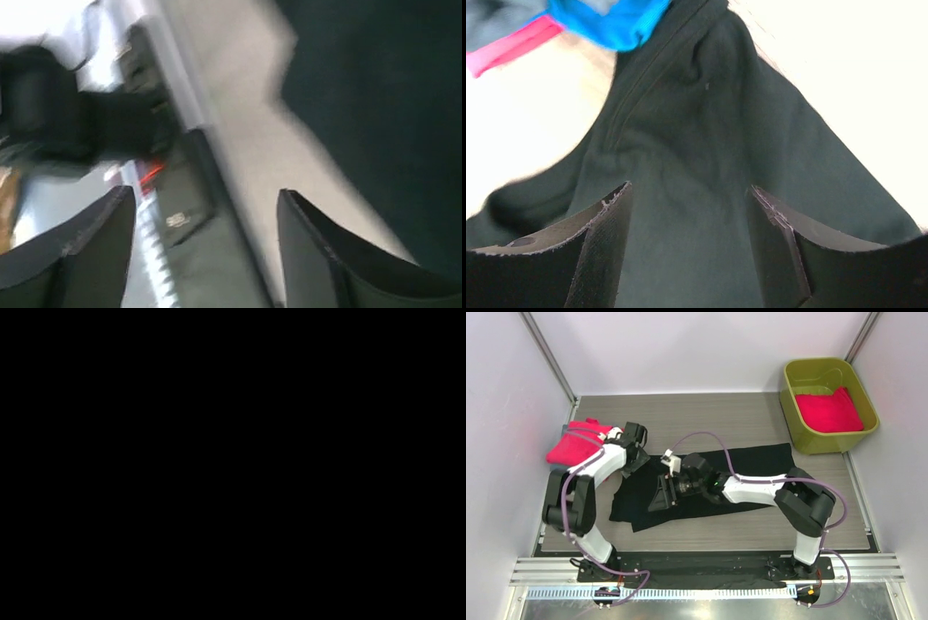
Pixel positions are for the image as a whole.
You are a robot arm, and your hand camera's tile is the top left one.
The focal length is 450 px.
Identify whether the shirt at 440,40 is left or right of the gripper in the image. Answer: Right
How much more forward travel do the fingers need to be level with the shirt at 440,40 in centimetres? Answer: 7.8 centimetres
